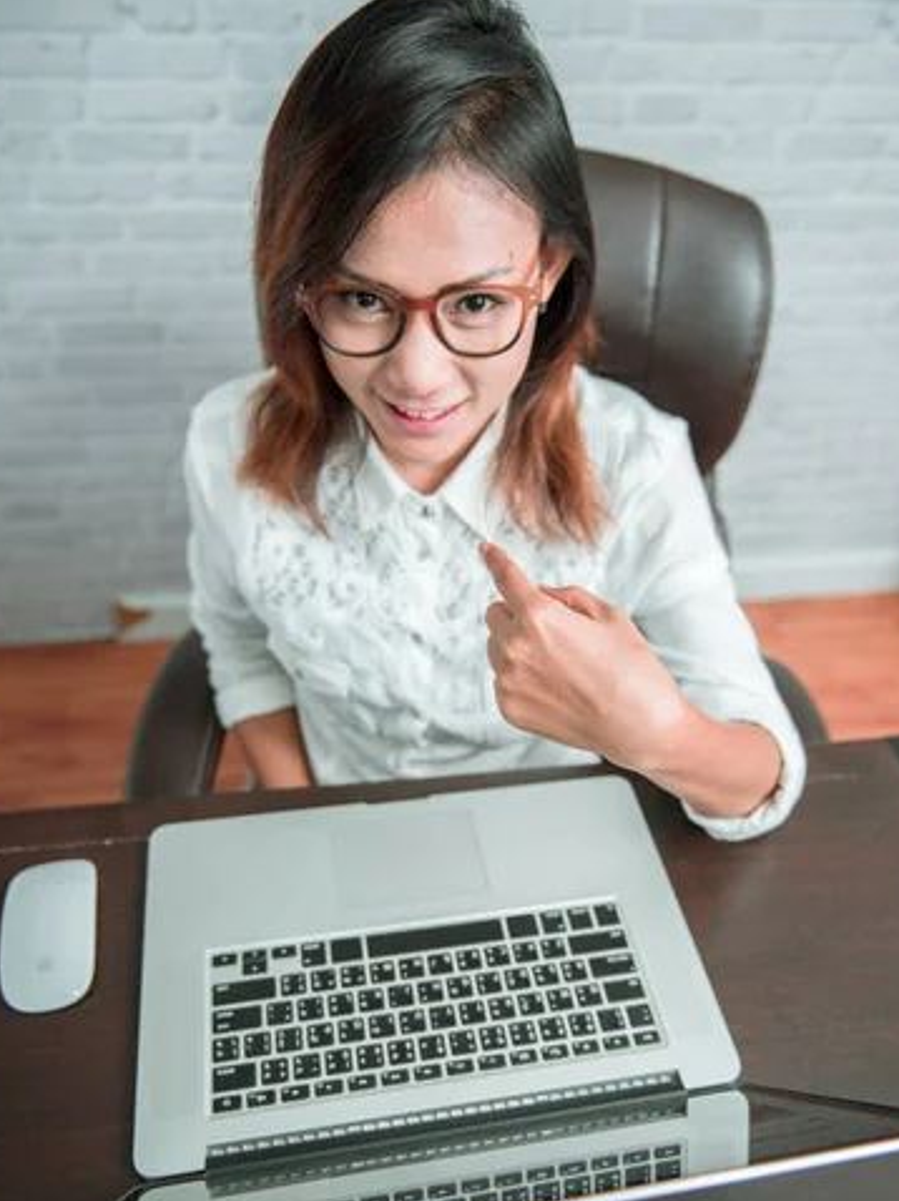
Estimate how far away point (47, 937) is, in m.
0.876
